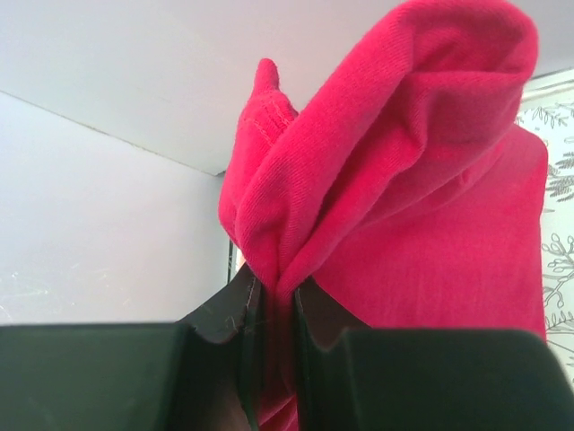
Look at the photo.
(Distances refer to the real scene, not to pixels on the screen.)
What distance separates point (460,127) from point (87,117)?
Answer:
Estimated: 38.6 cm.
How far does point (394,154) lie from the point of view of this shot?
Answer:
That's 11.1 cm.
What is the distance between the camera and point (460,127)?
Answer:
11.5 cm, roughly.
Now find how far point (338,194) is from point (394,154).
Answer:
The distance is about 2.1 cm.
When you look at this picture and think about how far things are from the camera, which would you say is nearer, point (269,302) or point (87,117)?
Answer:
Point (269,302) is nearer.
Can you tell how far point (259,263) is from the camera?
Answer:
10.6 cm, roughly.
Of point (280,34) and point (338,194), which is a longer way from the camera?
Answer:
Point (280,34) is more distant.
Find the distance between point (269,302) and point (259,263).
Answer:
Around 1.3 cm, point to point.
